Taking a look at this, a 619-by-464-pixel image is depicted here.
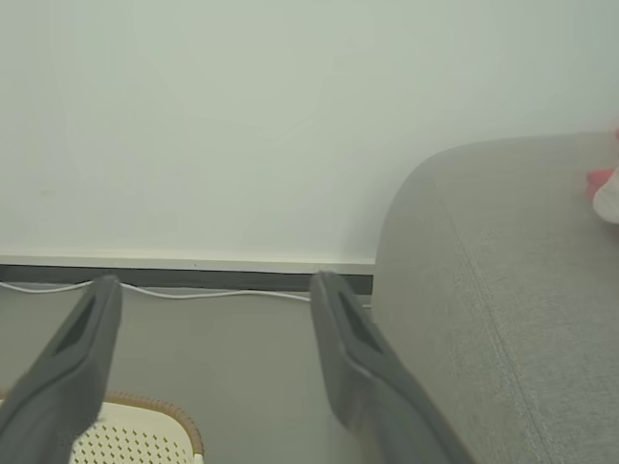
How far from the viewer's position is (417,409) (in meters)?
0.08

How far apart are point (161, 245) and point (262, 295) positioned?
216 mm

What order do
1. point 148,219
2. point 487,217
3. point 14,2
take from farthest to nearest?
point 148,219, point 14,2, point 487,217

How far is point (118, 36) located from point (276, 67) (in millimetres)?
232

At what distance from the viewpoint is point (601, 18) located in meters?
0.65

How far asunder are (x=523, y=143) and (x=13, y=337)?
32.85 inches

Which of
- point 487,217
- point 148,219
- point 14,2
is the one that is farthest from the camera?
point 148,219

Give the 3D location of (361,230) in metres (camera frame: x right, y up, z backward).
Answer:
(0.080, 0.005, -0.843)

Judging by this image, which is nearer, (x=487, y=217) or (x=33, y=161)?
(x=487, y=217)

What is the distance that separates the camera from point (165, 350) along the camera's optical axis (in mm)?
759

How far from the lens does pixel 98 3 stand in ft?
2.02

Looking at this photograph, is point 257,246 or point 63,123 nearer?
point 63,123

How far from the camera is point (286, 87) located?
0.69 m

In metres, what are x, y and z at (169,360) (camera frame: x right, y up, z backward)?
(-0.230, -0.210, -0.741)

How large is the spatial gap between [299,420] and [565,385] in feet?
1.45

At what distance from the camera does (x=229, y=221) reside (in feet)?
2.73

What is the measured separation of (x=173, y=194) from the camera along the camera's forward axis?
2.609 ft

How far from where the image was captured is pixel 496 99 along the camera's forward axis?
0.71m

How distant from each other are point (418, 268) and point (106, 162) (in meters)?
0.55

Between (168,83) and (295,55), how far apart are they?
189mm

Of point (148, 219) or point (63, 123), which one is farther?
point (148, 219)

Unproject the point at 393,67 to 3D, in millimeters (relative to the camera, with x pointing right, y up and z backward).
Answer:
(108, 225, -684)

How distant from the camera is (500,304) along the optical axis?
35.3 centimetres
